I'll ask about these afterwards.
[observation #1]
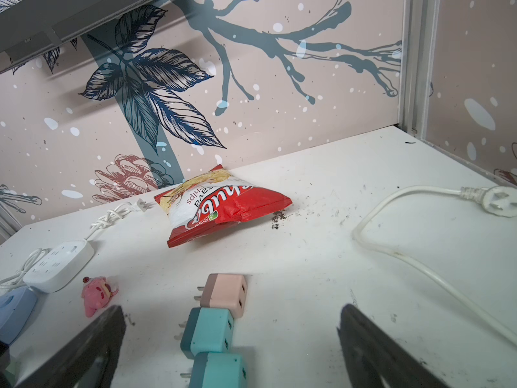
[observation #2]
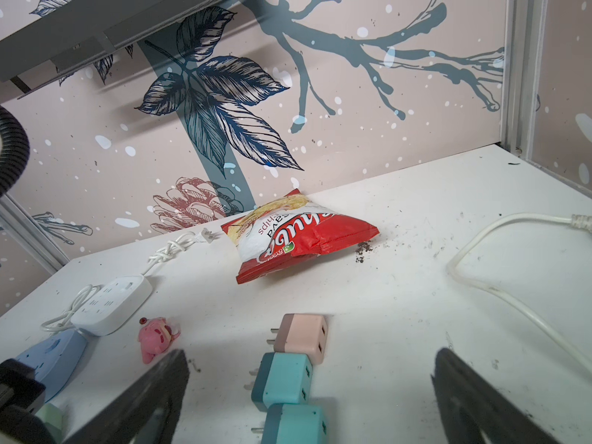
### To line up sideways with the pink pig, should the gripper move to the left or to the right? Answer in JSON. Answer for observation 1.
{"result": "left"}

